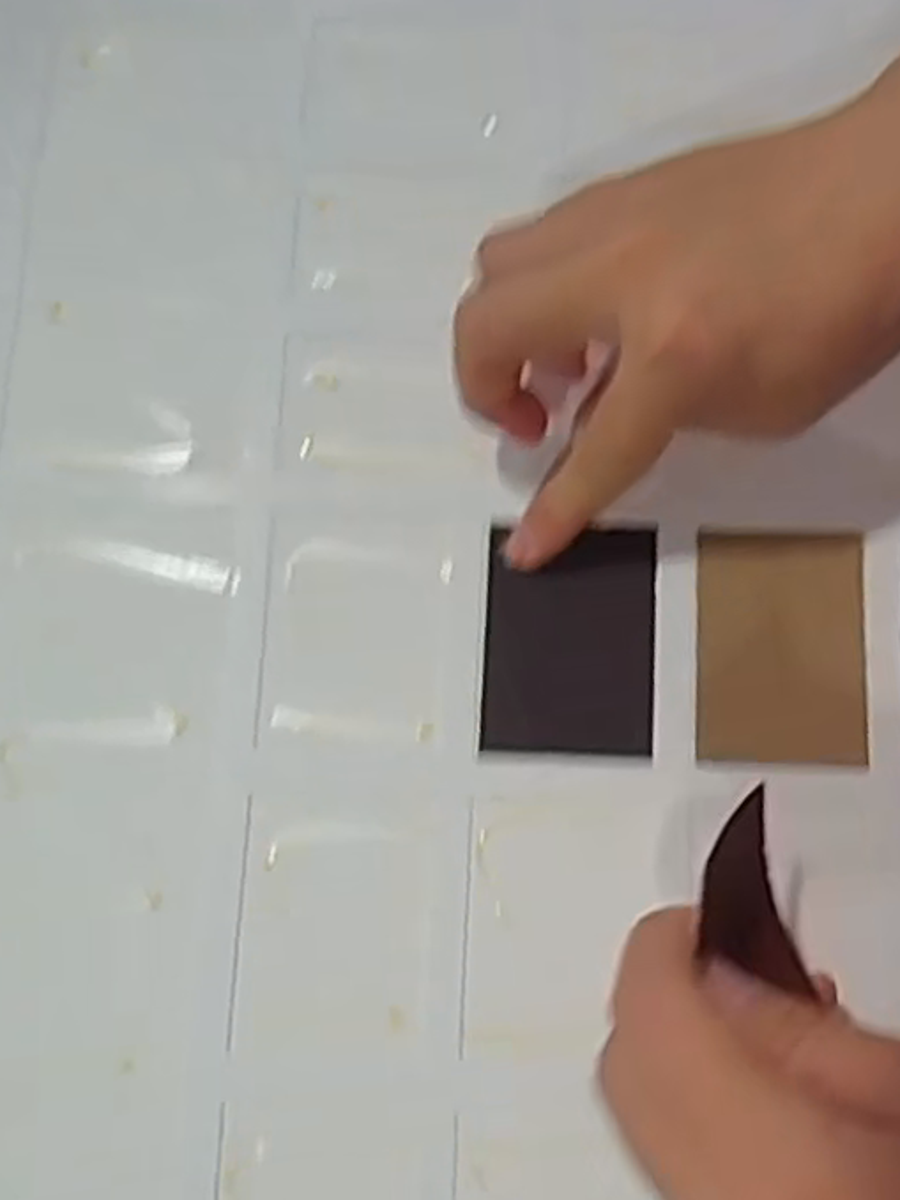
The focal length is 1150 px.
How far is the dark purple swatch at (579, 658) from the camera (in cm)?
32.1
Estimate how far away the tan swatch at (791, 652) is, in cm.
32.2
